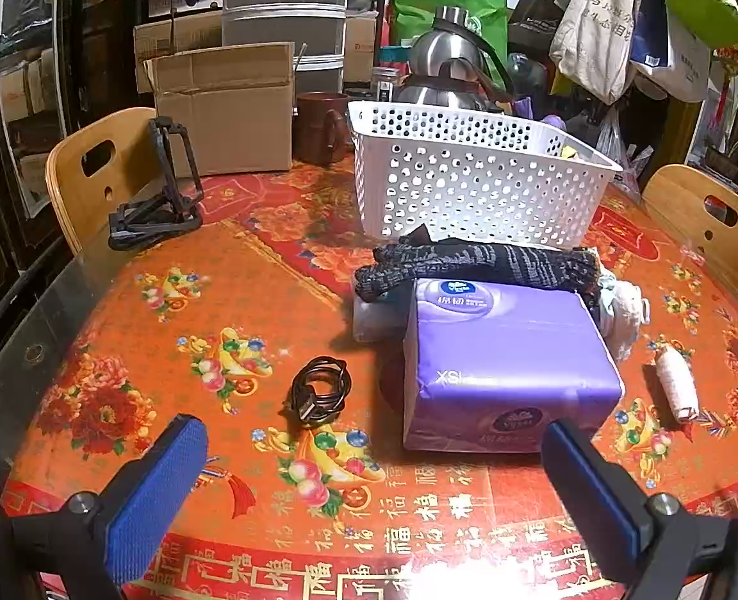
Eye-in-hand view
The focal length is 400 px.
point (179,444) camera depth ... 3.6 in
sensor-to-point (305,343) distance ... 12.0 in
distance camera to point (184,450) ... 3.7 in
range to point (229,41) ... 22.0 in
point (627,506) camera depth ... 2.4 in
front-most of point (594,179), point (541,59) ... point (594,179)
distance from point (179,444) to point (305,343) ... 8.4 in
